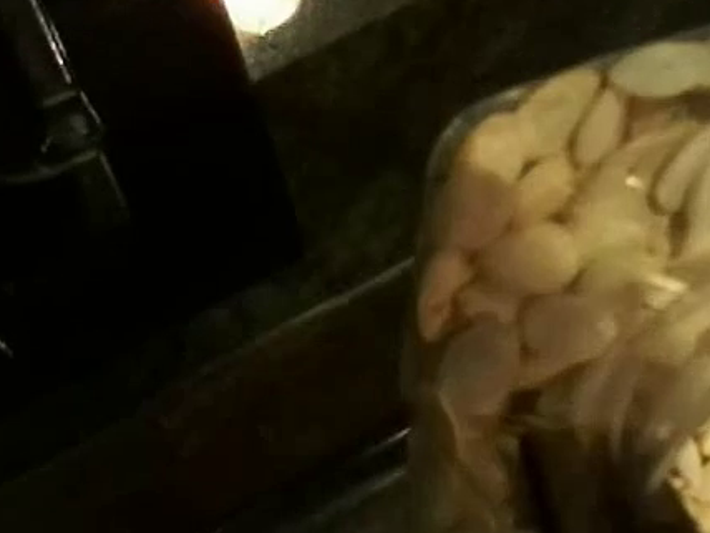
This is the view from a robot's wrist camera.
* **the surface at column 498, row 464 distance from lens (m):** 0.17
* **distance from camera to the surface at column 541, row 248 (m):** 0.17
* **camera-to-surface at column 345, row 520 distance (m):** 0.39
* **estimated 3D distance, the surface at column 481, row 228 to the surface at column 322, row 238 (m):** 0.34
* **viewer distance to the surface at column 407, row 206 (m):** 0.54
